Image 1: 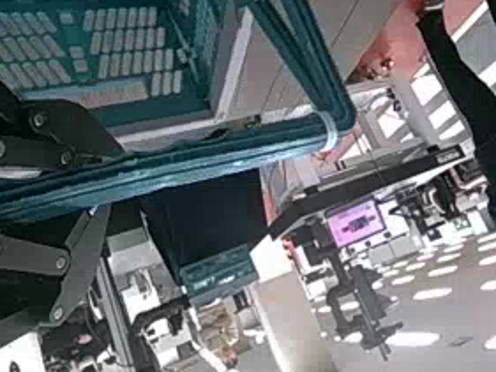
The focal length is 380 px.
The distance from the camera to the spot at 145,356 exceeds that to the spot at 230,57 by 233 cm.
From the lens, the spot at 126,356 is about 261 cm away.
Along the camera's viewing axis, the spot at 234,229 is 257 cm out.
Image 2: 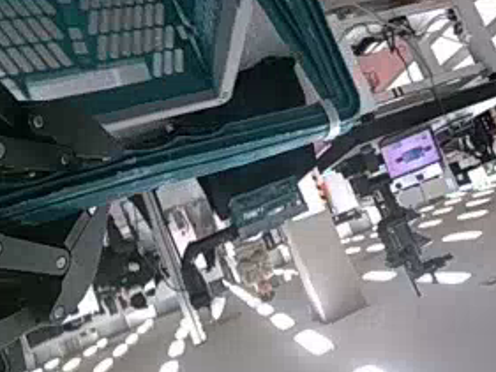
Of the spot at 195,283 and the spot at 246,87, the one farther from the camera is the spot at 195,283.
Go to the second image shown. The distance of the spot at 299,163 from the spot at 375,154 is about 57 cm.
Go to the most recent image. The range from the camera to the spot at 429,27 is 229 cm.
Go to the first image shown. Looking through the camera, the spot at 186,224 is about 244 cm away.
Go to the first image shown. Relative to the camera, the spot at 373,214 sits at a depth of 221 cm.
